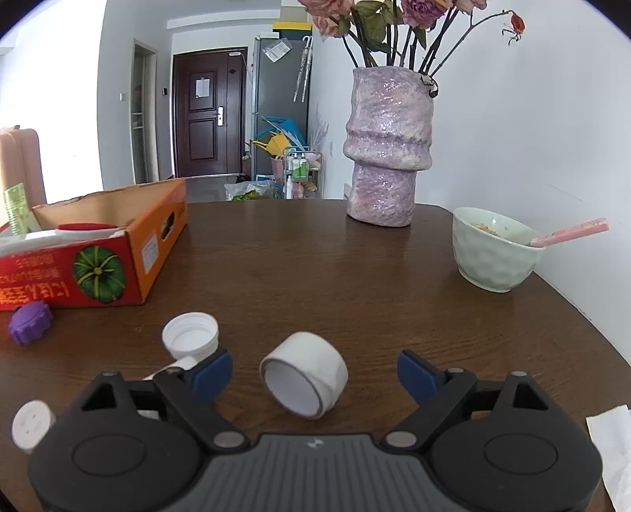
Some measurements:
Can you estimate how far pixel (213, 99) is from pixel (121, 136)?
Options: 3.44 metres | 6.43 metres | 1.84 metres
=> 1.84 metres
Does the gap between the lens and pixel (239, 157) exceed 8 metres?
Options: Yes | No
=> No
Report the depth value at pixel (228, 191).
Options: 0.66 metres | 1.29 metres | 2.53 metres
=> 2.53 metres
Along the viewing direction, how far away is pixel (213, 99)?
Options: 3.59 metres | 6.72 metres
=> 3.59 metres
What distance separates pixel (268, 209) from the camera?
Options: 0.11 metres | 0.47 metres | 0.97 metres | 0.23 metres
=> 0.47 metres
Please tell me the depth of pixel (149, 371) as seen from the camera.
Options: 0.05 metres | 0.17 metres | 0.34 metres | 0.09 metres
=> 0.17 metres
Depth to pixel (258, 115), please.
Options: 2.46 metres | 5.07 metres | 0.58 metres | 1.19 metres
=> 2.46 metres
How far from the camera would you say pixel (121, 136) is?
Options: 0.83 metres | 2.31 metres | 1.38 metres
=> 2.31 metres
